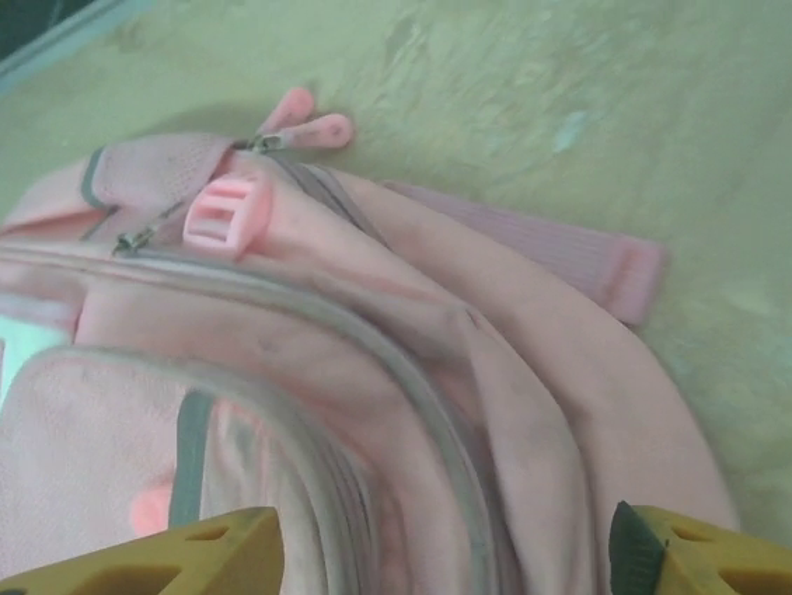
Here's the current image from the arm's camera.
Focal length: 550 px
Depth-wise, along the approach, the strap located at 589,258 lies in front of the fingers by 10 centimetres.
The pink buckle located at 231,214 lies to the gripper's left.
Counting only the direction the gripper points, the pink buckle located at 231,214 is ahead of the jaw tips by 12 centimetres.
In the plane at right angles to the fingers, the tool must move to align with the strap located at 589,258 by 4 centimetres right and 1 centimetre up.
